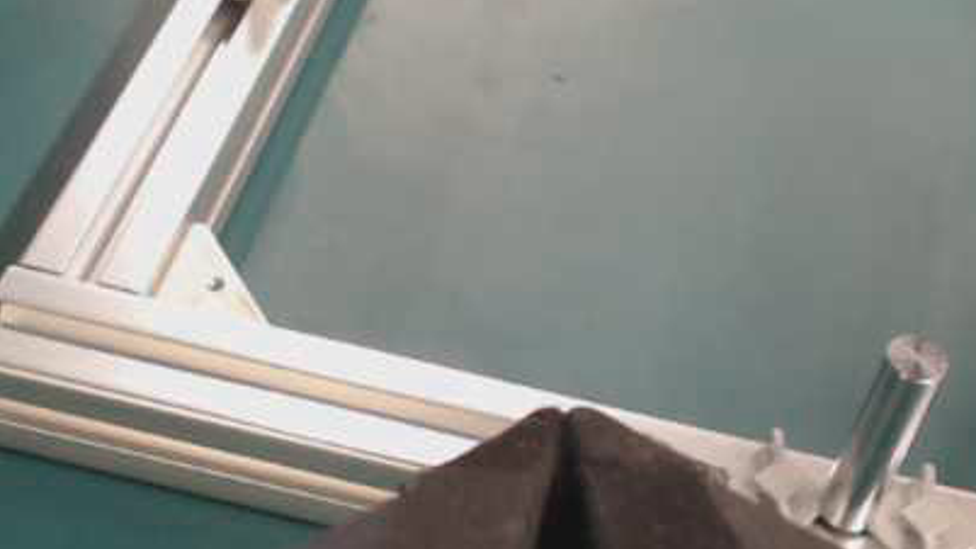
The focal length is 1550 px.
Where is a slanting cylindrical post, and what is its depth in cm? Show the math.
Position in the image: (889, 421)
Opposite edges: (856, 423), (909, 447)
Size in the image = sqrt((909 - 856)^2 + (447 - 423)^2) = 58 px
Physical size: about 1.2 cm
Distance = focal length * physical size / size in the image = 1550 * 1.2 / 58 = 32.1 cm
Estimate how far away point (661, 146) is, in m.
0.447
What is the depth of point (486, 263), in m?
0.409
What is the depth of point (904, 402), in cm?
30.0
